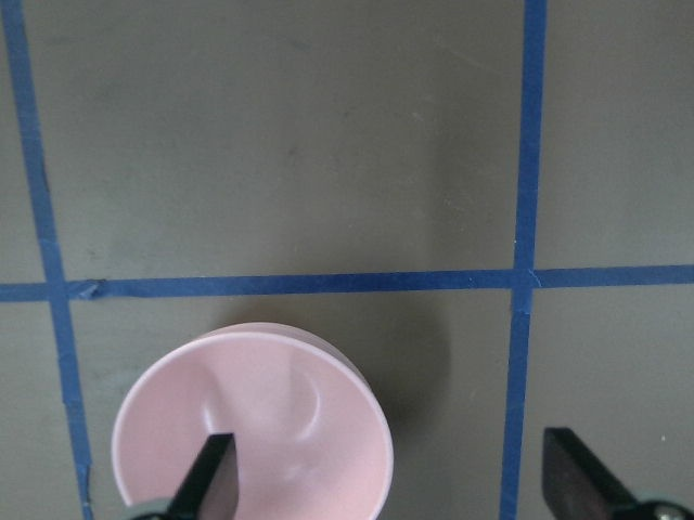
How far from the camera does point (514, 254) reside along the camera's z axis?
0.248 m

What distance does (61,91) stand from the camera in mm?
231

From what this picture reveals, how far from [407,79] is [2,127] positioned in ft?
0.624

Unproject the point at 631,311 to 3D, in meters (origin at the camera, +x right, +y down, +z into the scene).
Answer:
(0.144, 0.025, 0.255)

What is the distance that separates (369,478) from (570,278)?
13.8 centimetres

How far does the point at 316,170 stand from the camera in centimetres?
23.9

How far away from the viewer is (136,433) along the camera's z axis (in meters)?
0.223

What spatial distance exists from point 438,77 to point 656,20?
0.100 meters

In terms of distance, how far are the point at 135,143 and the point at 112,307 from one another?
8.3 centimetres

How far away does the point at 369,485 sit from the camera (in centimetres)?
22.8

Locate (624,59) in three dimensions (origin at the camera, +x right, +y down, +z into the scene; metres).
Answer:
(0.125, -0.092, 0.228)

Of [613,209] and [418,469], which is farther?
[418,469]

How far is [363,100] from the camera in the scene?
0.761 ft

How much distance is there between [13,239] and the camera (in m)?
0.247

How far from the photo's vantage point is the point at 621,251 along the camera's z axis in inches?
9.76

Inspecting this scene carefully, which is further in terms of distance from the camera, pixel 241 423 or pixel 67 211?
pixel 241 423

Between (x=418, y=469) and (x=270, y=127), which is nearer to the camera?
(x=270, y=127)

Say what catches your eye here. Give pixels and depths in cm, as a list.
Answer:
- bowl [256,432]: 27.0 cm
